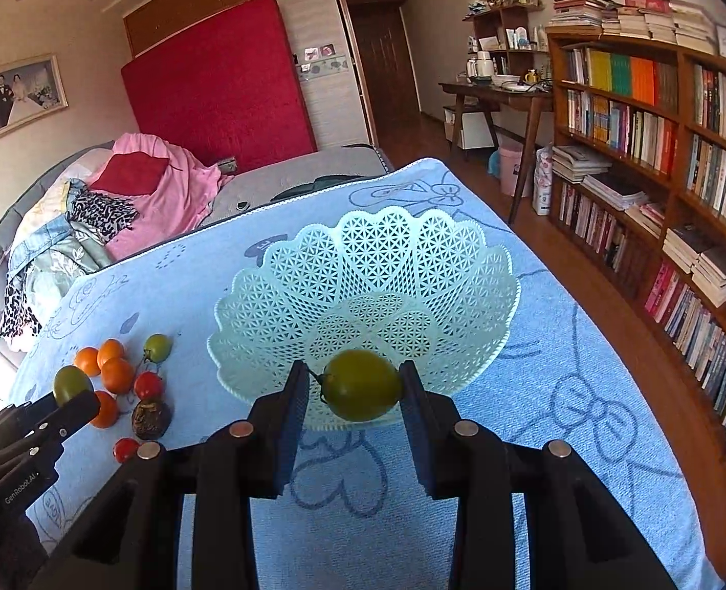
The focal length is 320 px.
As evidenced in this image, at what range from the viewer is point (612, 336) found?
0.939 m

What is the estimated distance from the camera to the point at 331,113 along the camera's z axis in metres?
2.838

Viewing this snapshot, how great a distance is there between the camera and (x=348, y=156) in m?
1.843

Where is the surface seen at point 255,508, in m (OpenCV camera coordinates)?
(-0.066, 0.136, 0.157)

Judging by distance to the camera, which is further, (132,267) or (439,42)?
(439,42)

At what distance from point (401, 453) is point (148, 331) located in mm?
317

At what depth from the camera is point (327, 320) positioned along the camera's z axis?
10.54 inches

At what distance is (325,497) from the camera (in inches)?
6.21

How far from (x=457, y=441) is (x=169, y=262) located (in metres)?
0.512

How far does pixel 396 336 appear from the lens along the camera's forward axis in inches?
9.29

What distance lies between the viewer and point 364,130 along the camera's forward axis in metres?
3.036

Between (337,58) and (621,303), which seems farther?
(337,58)

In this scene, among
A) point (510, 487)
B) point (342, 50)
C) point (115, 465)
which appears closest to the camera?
point (510, 487)

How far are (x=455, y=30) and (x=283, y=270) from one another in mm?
3481

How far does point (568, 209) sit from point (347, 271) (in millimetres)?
1694

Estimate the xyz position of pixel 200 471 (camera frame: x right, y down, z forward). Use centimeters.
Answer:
(-3.8, 4.2, 5.8)

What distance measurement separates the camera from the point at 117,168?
1324 mm

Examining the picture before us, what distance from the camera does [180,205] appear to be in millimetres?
1440

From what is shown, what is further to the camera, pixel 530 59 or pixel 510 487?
pixel 530 59

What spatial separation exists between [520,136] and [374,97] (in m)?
3.292

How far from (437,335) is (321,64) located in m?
3.348

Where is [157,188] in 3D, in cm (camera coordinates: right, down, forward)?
(-110.7, -58.1, 137.2)

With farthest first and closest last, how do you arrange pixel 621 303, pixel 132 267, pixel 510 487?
1. pixel 621 303
2. pixel 132 267
3. pixel 510 487
